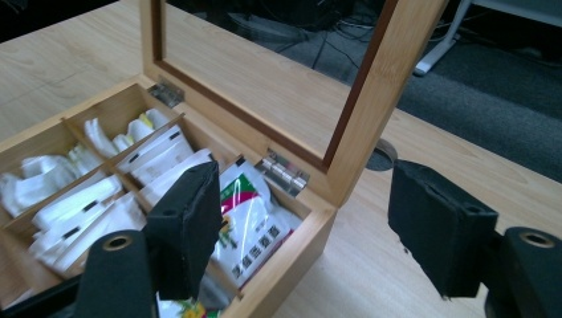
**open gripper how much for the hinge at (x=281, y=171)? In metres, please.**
0.018 m.

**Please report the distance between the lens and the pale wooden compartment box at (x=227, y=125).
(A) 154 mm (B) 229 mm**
B

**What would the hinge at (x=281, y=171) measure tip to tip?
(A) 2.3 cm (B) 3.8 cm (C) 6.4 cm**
B

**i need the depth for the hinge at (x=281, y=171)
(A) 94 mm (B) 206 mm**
B

